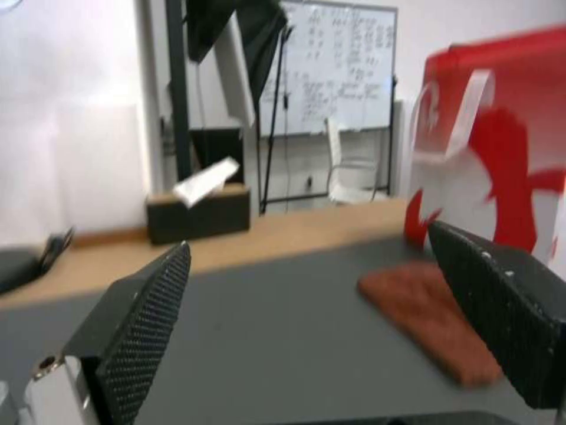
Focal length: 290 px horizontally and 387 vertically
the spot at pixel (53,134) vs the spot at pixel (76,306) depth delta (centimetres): 21
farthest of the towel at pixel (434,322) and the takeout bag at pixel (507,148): takeout bag
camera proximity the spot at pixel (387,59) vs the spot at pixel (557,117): spot at pixel (557,117)
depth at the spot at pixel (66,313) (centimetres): 38
